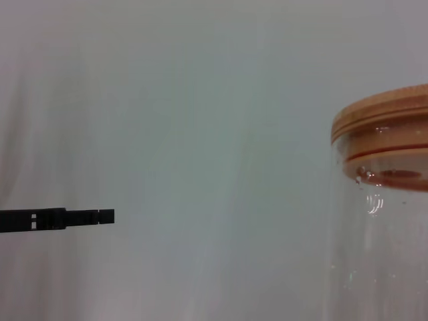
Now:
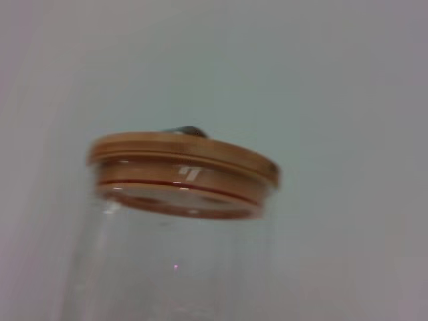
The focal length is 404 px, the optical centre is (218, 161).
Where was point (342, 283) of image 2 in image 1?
out of view
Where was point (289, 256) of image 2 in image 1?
out of view
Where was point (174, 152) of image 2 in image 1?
out of view
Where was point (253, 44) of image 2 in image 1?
out of view
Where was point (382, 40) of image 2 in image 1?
out of view
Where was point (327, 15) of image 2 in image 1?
out of view
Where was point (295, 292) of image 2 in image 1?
out of view
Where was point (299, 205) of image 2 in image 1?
out of view
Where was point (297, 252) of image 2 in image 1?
out of view
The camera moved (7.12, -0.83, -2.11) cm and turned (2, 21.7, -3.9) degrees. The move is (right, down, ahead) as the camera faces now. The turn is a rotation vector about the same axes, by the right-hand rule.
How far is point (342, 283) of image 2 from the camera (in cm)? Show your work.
Same point in image 1: out of view, so can't triangulate
Depth ≈ 40.3 cm
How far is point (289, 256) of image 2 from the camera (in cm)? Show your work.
Same point in image 1: out of view, so can't triangulate
Depth ≈ 42.6 cm
